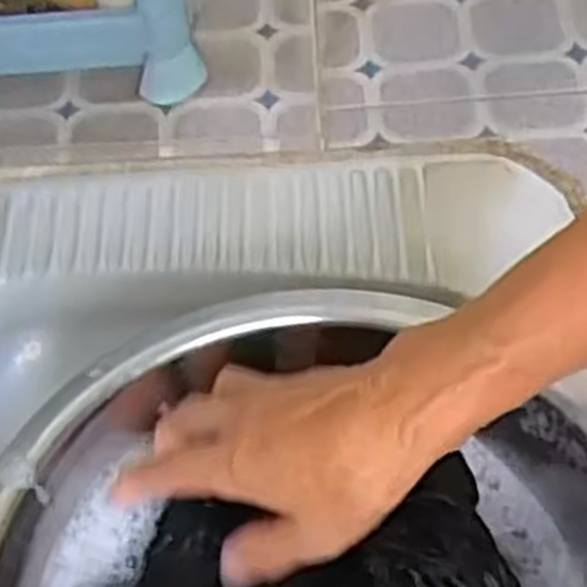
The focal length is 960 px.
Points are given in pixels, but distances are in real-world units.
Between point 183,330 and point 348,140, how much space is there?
251 mm

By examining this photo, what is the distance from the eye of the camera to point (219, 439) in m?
0.438

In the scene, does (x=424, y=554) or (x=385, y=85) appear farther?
(x=385, y=85)

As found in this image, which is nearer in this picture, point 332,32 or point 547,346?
point 547,346

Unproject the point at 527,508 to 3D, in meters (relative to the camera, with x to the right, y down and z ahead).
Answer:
(0.118, 0.109, 0.495)

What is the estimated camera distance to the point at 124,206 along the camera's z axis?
0.672m

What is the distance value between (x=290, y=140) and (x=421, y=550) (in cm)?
35.3

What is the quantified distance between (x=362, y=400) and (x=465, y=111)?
0.365 m

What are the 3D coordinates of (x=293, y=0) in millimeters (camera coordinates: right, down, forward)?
(0, -235, 774)

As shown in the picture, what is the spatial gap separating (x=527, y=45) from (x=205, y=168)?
0.268 m

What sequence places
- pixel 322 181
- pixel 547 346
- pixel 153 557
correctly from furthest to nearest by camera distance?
1. pixel 322 181
2. pixel 153 557
3. pixel 547 346

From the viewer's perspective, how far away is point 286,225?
644mm

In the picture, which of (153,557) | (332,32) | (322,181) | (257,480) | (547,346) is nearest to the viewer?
(547,346)

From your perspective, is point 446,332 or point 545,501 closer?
point 446,332

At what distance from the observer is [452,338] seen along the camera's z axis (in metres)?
0.384

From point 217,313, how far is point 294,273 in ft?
0.462

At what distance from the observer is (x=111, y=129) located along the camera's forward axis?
70.5 cm

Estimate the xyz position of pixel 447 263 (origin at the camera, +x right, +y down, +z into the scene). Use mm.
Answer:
(98, -19, 623)

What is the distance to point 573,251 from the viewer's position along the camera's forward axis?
0.362 metres

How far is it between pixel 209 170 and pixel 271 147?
0.156 ft

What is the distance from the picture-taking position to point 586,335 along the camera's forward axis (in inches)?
14.27

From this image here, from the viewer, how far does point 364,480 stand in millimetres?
389

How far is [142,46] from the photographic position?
2.278 feet
